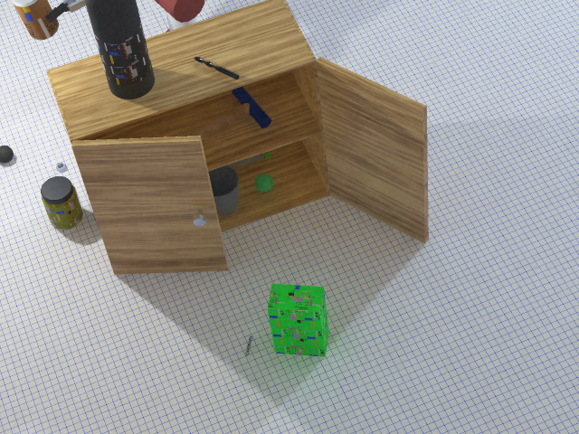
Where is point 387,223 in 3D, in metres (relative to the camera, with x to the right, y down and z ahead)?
(0.205, 0.014, 2.891)

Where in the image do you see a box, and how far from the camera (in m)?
(298, 319), 2.620 m

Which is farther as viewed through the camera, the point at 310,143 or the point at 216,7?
the point at 216,7

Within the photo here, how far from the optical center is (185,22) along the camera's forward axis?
3145mm

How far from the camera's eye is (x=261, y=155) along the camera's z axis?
3019mm

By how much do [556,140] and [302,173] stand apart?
553mm

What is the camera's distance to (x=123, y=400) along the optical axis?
8.858ft

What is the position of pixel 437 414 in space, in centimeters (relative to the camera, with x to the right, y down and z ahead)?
(27.9, 37.3, 262.1)

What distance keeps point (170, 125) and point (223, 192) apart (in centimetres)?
21.7

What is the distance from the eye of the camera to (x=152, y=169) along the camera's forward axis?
2597 mm

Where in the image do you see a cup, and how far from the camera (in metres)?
(225,189), 2.965 metres

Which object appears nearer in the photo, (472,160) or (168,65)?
(168,65)

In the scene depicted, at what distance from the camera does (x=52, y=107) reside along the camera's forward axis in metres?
3.18

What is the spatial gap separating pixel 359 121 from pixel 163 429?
0.70 m

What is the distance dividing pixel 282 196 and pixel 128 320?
0.43m

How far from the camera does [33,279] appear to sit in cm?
289.3

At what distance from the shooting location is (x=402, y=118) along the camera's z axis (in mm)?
2584

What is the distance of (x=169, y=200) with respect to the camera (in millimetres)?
2671
